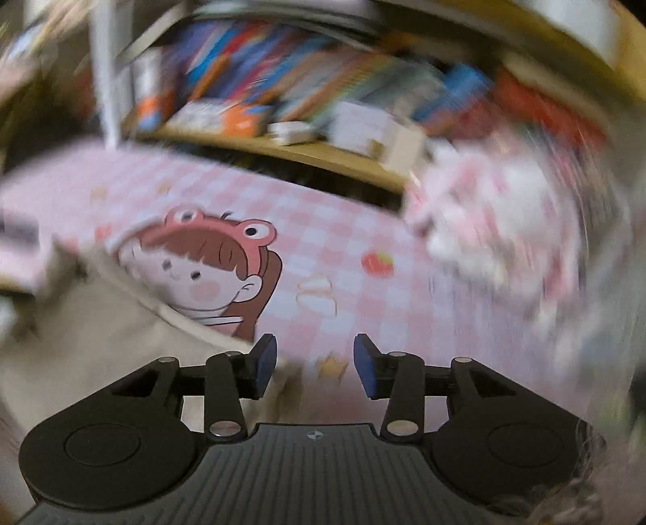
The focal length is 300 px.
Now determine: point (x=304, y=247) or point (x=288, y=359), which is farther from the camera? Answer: point (x=304, y=247)
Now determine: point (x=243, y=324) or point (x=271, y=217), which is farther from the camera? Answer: point (x=271, y=217)
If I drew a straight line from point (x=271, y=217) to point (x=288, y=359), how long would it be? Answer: 0.177 meters
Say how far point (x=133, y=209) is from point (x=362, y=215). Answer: 0.281 meters
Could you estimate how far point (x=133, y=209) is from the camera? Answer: 0.312 meters
